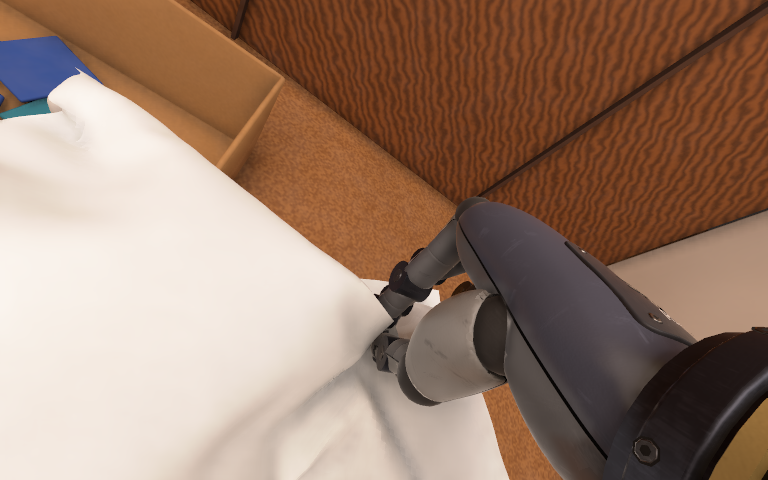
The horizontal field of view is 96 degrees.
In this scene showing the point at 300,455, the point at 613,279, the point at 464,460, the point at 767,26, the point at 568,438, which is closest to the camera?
the point at 568,438

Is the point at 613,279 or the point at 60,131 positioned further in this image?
the point at 60,131

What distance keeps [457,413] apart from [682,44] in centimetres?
69.3

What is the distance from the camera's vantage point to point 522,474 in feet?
2.219

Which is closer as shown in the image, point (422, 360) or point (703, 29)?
point (422, 360)

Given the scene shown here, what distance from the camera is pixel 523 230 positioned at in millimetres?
108

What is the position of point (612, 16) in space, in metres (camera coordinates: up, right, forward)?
(0.349, 0.357, 0.542)

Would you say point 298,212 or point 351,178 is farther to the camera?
point 351,178

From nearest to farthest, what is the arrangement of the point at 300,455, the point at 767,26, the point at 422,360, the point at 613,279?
the point at 613,279, the point at 422,360, the point at 300,455, the point at 767,26

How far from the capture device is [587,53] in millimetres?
588

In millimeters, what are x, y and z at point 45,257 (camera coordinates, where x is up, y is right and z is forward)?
(-4, -71, 73)

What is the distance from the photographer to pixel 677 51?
1.816ft

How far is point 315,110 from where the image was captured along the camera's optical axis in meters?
0.774

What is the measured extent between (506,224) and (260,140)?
24.98 inches

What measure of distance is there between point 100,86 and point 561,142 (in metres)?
0.746

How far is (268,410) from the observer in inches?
4.69

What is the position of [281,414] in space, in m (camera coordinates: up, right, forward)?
(-0.065, -0.038, 0.130)

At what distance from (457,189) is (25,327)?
2.837ft

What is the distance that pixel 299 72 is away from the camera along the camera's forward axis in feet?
2.476

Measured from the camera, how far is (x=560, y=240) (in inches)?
4.24

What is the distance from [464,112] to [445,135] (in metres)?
0.068

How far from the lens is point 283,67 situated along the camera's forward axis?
75.6cm

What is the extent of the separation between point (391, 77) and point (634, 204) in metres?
0.606
